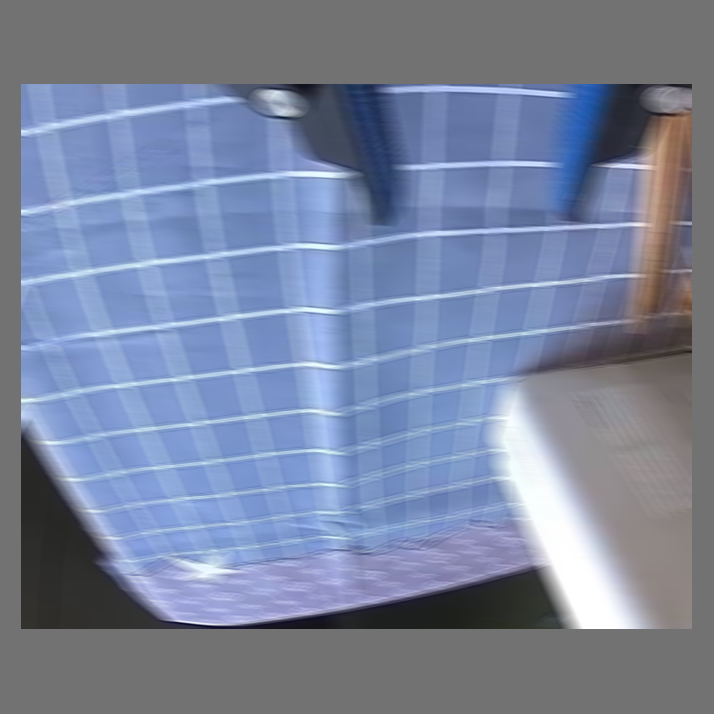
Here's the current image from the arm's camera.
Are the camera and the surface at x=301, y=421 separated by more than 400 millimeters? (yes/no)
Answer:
no
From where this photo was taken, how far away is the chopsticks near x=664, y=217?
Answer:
About 201 millimeters from the camera.
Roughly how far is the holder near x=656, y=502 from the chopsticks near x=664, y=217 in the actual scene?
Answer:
About 122 millimeters apart.
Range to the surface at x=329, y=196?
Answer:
About 179 millimeters from the camera.
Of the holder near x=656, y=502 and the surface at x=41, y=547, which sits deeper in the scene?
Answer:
The surface at x=41, y=547 is further.
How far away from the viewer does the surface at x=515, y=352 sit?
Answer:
It's roughly 245 millimeters from the lens.
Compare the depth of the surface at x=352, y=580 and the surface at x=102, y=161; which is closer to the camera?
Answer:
The surface at x=102, y=161 sits closer.
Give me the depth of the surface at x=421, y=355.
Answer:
236 millimeters or so.
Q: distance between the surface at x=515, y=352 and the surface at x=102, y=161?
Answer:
Estimated: 191 millimeters.
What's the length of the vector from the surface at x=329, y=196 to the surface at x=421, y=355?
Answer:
The distance is about 87 millimeters.
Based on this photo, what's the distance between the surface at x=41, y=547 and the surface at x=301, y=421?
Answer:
Looks like 616 millimeters.
